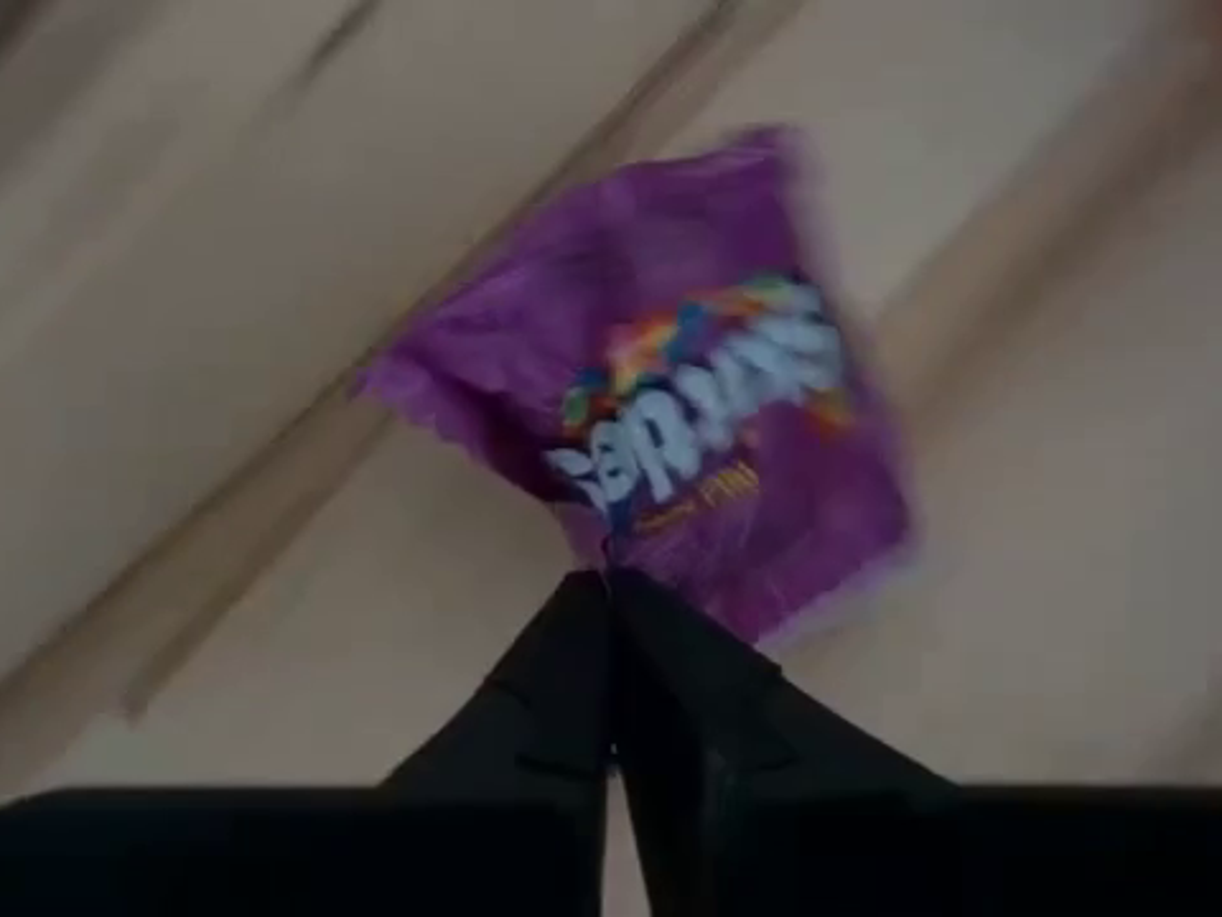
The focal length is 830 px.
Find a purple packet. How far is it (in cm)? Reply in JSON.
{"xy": [630, 368], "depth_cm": 11.2}
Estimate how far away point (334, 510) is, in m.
0.128
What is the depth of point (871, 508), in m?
0.121
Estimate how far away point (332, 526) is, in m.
0.129
